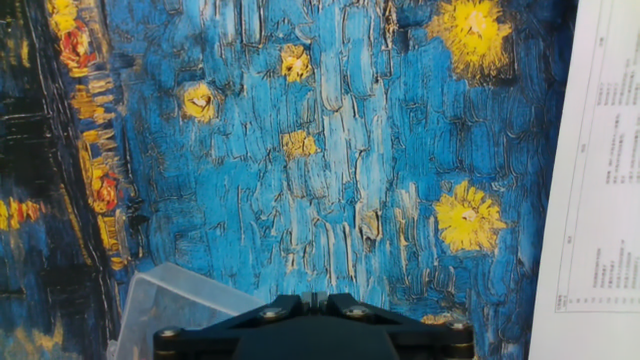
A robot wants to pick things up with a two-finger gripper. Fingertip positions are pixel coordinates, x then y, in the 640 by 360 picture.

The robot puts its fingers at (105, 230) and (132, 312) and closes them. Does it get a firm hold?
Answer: No

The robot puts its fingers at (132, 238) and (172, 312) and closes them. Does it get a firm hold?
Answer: Yes

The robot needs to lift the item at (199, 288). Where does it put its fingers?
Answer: [[188, 240], [208, 313]]

